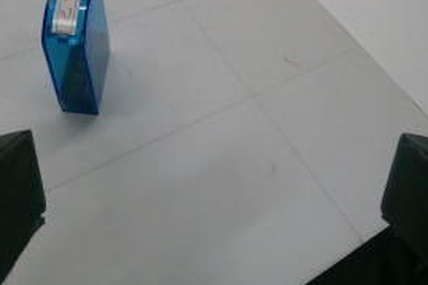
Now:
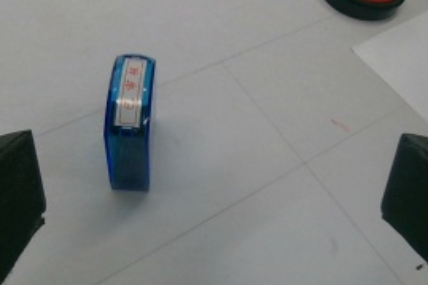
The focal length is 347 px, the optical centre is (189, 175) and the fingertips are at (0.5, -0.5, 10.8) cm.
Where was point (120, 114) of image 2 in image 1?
[56, 22]
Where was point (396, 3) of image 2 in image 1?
out of view
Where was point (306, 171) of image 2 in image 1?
[253, 102]
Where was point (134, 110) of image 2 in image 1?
[70, 19]
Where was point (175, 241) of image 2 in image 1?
[120, 159]
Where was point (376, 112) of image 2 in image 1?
[329, 53]
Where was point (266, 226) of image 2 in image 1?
[210, 150]
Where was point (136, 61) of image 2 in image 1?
out of view
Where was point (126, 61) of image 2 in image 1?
out of view
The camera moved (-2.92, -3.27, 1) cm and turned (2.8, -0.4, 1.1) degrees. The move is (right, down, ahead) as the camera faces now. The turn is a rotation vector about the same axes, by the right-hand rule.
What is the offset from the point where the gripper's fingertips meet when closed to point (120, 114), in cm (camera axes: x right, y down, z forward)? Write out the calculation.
Match in image 1: (56, 22)
Lens distortion: small
Corrected for the turn = (56, 22) rotated by (-2.8, 0.4, -1.1) degrees = (59, 45)
Shift in y = 45 - 114 = -69 px
Pixels from centre = 45 - 175 = -130 px
Depth = (focal length * move down - pixels from centre * move ahead) / shift = (347 * (-3.27) - (-130) * 1) / (-69) = (-1134.69 - (-130)) / (-69) = -1004.69 / (-69) = 14.6 cm
Right of the camera = (x - centre x) * depth / focal length = (120 - 189) * 14.6 / 347 = -2.9 cm
Down from the camera = (y - centre y) * depth / focal length = (114 - 175) * 14.6 / 347 = -2.6 cm
From the fingertips = (right, down, depth) - fingertips = (-2.9, -2.6, 14.6) - (0.5, -0.5, 10.8) = (-3.4, -2.1, 3.8) cm
Between the fingers? no
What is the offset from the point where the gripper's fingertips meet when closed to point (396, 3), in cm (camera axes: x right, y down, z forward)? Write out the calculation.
Match in image 1: out of view, so can't triangulate
Depth: about 26.9 cm
Right of the camera: about 16.3 cm
Down from the camera: about -13.5 cm
From the fingertips = (right, down, depth) - fingertips = (16.3, -13.5, 26.9) - (0.5, -0.5, 10.8) = (15.8, -13.0, 16.1) cm
Between the fingers? no
